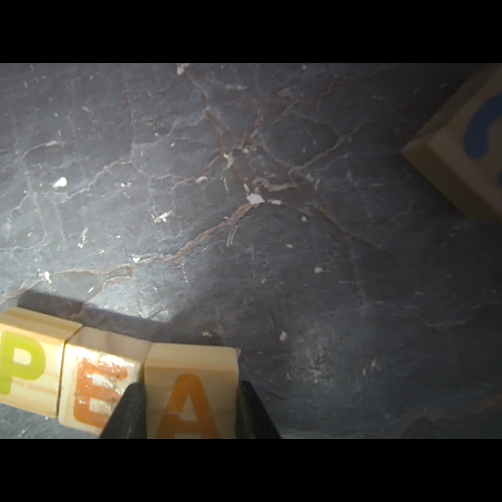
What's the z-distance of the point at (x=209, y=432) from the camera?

Relative to the camera, the point at (x=209, y=432) sits at a depth of 9.2 cm.

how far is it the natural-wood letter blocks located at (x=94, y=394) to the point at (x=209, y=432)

The vector from the natural-wood letter blocks located at (x=94, y=394) to the point at (x=209, y=432) has a length of 4.2 cm.

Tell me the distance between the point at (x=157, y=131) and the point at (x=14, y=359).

The 3D distance between the point at (x=157, y=131) and the point at (x=14, y=359) comes to 9.3 cm.

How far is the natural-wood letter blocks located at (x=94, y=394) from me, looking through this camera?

The depth at the natural-wood letter blocks located at (x=94, y=394) is 9.5 cm.

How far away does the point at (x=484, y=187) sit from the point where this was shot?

From where the picture was taken, the point at (x=484, y=187) is about 9.5 cm away.

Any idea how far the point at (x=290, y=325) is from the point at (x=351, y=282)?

The point at (x=290, y=325) and the point at (x=351, y=282) are 2.5 cm apart.

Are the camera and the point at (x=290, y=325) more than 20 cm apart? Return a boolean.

false

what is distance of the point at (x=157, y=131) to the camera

The distance from the camera to the point at (x=157, y=131) is 9.8 cm.

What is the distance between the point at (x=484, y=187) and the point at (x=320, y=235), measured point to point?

The distance from the point at (x=484, y=187) to the point at (x=320, y=235) is 4.4 cm.

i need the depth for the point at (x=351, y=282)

From the viewpoint of this photo, the point at (x=351, y=282) is 11.1 cm away.

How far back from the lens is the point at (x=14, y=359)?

From where the picture was taken, the point at (x=14, y=359) is about 9.1 cm away.

